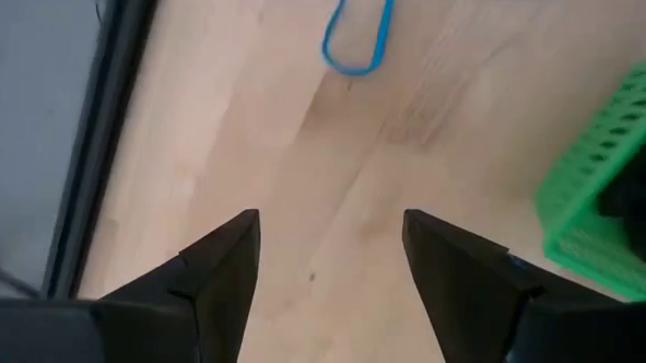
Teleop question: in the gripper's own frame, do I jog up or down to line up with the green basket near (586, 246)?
Down

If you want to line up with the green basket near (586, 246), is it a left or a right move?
Right

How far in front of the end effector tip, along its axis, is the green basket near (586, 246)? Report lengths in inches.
2.6in

